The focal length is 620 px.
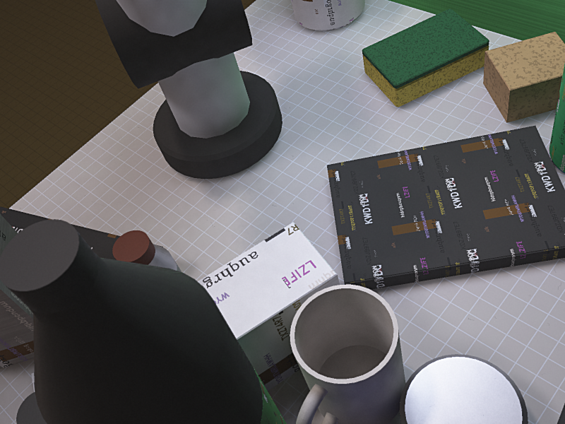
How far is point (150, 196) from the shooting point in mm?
660

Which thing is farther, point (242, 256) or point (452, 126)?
point (452, 126)

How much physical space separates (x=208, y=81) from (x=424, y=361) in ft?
1.044

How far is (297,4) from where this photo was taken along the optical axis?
2.465ft

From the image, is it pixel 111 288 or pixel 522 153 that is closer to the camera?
pixel 111 288

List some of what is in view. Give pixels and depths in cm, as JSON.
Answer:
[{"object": "book", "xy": [448, 209], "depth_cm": 55.1}, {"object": "sponge", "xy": [425, 56], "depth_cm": 65.4}, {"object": "box", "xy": [525, 75], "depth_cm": 59.2}]

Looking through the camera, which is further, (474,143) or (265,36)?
(265,36)

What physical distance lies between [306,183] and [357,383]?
270 millimetres

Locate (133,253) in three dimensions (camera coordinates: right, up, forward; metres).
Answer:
(-0.114, -0.032, 0.479)

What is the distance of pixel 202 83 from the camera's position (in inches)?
23.19

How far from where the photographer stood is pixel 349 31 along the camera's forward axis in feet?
2.489

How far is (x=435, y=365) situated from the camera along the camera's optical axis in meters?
0.449

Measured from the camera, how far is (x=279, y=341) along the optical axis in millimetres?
460

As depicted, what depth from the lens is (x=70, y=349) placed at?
23.2 centimetres

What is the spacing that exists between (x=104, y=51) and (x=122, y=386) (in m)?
2.382

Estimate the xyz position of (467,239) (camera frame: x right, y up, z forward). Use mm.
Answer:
(157, -23, 529)

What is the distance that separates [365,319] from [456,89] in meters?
0.313

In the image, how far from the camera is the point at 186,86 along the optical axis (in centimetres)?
59.0
